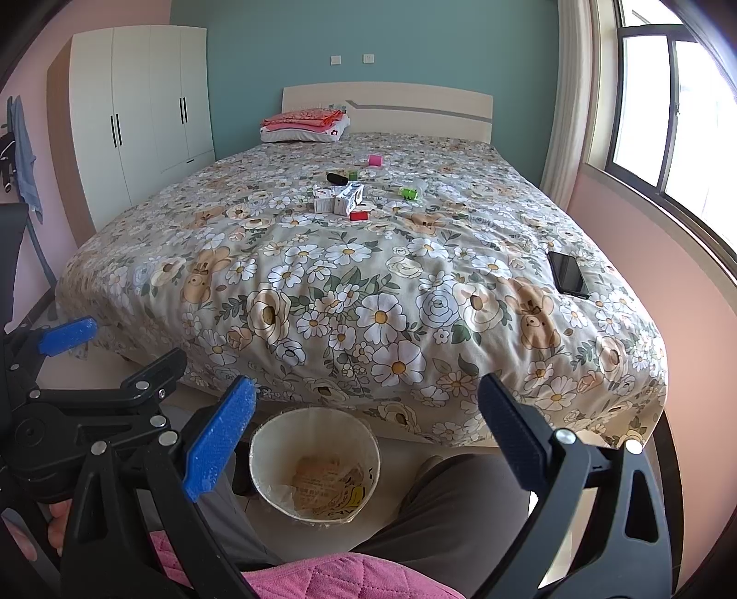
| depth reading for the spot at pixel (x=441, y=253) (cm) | 52.7 |
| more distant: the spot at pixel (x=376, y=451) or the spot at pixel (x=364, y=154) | spot at pixel (x=364, y=154) |
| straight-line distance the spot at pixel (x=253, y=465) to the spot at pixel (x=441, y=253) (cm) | 54.6 |
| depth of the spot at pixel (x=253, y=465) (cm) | 44.2 |
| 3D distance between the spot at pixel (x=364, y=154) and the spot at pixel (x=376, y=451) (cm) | 138.7 |
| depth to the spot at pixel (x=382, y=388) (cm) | 41.8 |
